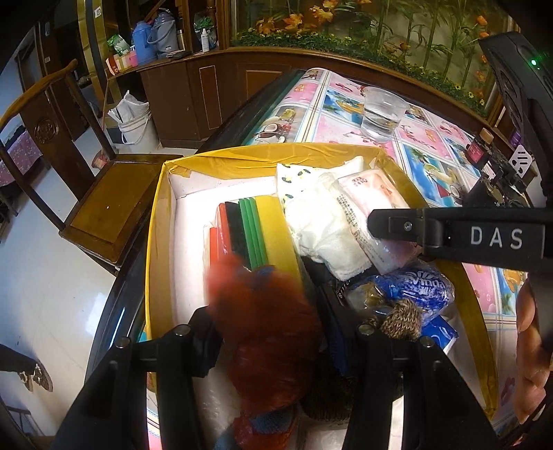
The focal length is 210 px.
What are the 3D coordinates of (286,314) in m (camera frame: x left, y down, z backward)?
(-0.005, 0.037, -0.092)

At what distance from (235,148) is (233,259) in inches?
4.15

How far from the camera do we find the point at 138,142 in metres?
1.348

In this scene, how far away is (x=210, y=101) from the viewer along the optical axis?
46.95 inches

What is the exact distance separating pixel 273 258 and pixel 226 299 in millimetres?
41

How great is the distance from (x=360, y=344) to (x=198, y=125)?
1.568 metres

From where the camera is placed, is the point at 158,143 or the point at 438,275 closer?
the point at 438,275

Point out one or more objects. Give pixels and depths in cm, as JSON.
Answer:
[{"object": "fuzzy red knitted toy", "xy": [266, 332], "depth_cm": 8.7}, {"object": "open cardboard box", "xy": [157, 222], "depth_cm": 13.0}]

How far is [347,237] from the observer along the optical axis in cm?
12.9

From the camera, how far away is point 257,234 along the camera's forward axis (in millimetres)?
131

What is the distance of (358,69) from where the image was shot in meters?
0.858

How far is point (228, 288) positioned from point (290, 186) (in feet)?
0.352

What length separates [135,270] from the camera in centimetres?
15.9

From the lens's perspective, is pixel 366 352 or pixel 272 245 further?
pixel 272 245

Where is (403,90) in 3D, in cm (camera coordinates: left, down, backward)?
(-74.0, -81.9, -85.6)

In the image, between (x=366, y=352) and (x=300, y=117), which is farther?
(x=300, y=117)

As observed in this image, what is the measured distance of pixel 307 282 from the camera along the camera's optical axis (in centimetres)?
12.9

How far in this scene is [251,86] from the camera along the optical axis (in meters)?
1.121
